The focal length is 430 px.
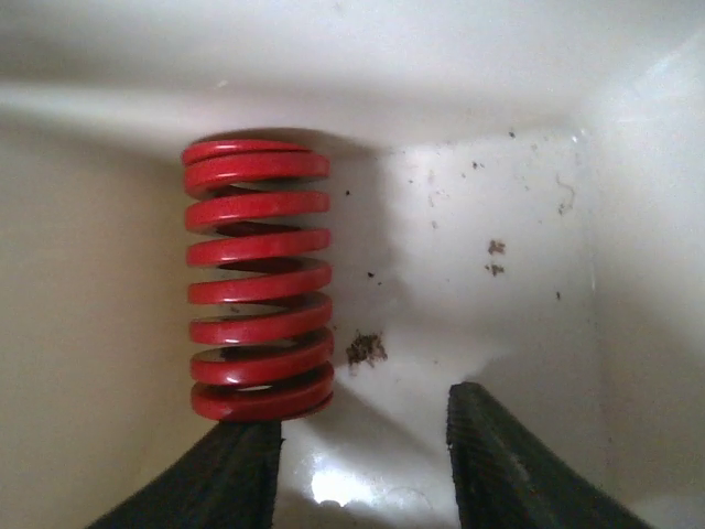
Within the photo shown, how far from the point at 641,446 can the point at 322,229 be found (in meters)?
0.080

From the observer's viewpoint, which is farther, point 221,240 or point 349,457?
point 349,457

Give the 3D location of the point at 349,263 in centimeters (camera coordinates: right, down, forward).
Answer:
(0.0, 0.0, 9.5)

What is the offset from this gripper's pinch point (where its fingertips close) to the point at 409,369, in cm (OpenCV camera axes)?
(1.3, -0.9, 0.1)

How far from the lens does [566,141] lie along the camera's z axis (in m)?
0.091

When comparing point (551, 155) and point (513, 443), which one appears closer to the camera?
point (513, 443)

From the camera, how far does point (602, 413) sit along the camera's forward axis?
92mm

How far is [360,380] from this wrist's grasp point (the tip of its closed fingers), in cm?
0.7

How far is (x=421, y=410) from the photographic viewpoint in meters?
0.098

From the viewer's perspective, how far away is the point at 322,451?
0.099 meters

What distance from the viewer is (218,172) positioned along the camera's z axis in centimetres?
7.5

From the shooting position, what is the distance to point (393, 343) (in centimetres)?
9.6

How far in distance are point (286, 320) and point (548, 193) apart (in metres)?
0.062

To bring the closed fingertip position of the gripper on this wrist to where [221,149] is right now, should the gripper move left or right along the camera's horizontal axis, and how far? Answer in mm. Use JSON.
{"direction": "left", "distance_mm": 24}

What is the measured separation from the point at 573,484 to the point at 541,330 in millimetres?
44

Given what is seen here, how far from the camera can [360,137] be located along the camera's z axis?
8.8 centimetres

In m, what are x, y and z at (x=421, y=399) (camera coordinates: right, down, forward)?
(0.016, 0.031, 0.097)

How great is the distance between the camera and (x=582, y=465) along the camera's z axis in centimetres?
9.3

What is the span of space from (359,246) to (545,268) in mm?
41

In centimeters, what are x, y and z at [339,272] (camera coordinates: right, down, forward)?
(-0.2, 0.2, 9.5)

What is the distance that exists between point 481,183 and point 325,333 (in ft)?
0.155

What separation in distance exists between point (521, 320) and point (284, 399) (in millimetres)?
54

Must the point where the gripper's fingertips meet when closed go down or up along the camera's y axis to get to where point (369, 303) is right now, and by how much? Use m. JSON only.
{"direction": "up", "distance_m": 0.024}

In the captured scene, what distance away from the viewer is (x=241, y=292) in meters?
0.075
